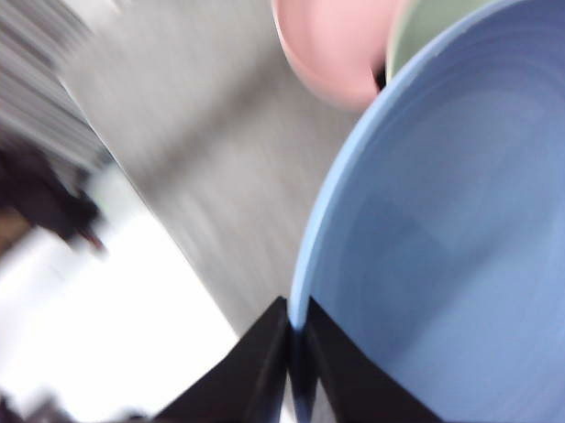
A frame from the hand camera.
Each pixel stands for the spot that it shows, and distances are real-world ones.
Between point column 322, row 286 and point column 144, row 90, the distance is 566 millimeters.
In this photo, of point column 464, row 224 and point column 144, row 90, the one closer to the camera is point column 464, row 224.
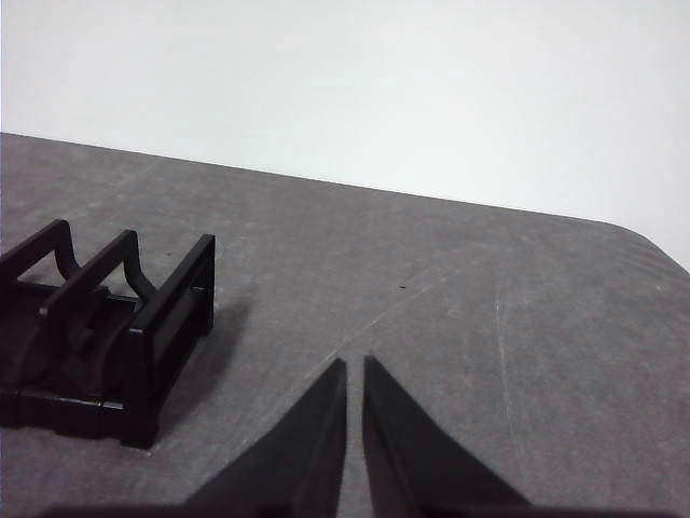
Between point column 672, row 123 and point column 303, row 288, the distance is 564 millimeters.
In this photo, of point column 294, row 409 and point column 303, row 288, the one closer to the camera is point column 294, row 409.
